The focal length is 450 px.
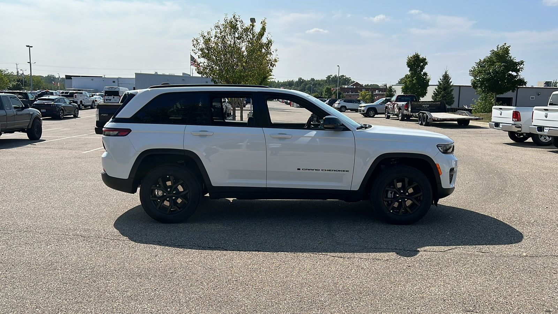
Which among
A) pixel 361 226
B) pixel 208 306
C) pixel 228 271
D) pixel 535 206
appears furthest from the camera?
pixel 535 206

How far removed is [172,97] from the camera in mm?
6113

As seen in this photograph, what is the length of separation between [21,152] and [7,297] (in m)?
10.8

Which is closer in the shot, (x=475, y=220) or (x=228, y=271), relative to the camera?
(x=228, y=271)

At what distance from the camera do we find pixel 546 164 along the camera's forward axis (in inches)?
459

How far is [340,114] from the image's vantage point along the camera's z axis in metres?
6.43

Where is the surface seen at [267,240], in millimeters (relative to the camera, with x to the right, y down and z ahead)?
(-138, 1015, 5430)

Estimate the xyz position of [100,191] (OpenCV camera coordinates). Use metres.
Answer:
(-3.22, 0.63, 8.04)

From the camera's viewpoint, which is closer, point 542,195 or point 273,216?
point 273,216

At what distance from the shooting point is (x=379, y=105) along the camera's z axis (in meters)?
41.2

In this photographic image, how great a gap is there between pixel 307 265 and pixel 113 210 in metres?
3.54

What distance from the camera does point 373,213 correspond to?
668 centimetres

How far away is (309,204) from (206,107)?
7.86 feet

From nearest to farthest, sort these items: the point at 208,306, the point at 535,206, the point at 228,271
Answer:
the point at 208,306 < the point at 228,271 < the point at 535,206

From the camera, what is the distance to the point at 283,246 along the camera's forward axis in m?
5.21

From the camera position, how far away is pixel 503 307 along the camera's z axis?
3689 mm

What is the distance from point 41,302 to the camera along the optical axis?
147 inches

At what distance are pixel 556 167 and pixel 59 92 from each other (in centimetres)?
5329

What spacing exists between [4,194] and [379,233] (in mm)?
6411

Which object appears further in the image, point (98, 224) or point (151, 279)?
point (98, 224)

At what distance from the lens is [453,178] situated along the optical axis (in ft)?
20.0

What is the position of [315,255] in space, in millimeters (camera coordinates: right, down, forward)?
(405, 1089, 4902)

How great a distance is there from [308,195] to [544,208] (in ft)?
13.1
